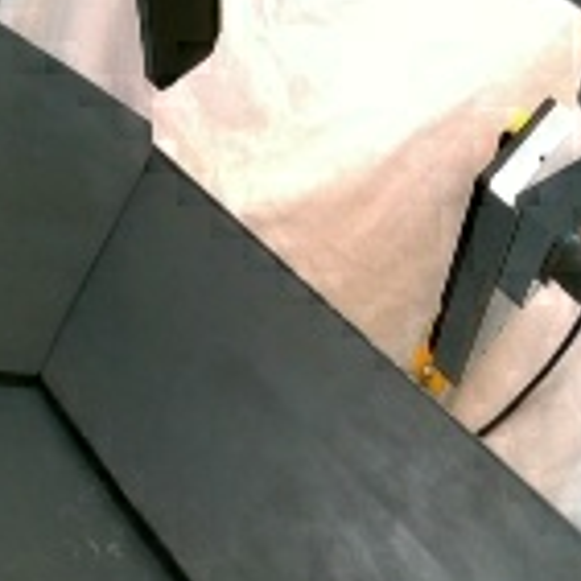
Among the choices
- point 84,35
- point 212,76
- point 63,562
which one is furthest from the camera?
point 84,35

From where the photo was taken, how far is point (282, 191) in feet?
2.12

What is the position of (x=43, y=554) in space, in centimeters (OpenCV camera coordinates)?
(-13.6, 10.9, 34.5)

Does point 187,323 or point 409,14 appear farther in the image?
point 409,14

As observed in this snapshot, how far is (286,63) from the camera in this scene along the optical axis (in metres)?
0.68

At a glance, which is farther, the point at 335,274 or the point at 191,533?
the point at 335,274

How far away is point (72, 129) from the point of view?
53.6cm

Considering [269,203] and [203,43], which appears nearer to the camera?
[203,43]

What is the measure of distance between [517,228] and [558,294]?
18.79 inches

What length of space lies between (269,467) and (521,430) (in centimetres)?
22.8

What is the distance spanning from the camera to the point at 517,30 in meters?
0.58

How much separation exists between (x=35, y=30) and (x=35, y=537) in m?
0.72

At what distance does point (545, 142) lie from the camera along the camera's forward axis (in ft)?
0.35

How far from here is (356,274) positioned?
23.59 inches

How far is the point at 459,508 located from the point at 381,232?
0.742 feet

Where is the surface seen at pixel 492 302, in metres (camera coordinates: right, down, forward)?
(0.037, 0.002, 0.119)

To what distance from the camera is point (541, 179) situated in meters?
0.10

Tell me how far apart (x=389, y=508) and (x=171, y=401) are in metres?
0.16

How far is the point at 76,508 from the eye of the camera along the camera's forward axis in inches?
15.60

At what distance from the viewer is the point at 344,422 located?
1.519ft

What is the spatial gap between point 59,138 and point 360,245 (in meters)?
0.27

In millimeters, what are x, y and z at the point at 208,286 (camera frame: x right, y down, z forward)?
(-68, -2, 528)

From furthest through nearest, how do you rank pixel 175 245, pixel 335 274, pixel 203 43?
pixel 335 274 > pixel 175 245 > pixel 203 43
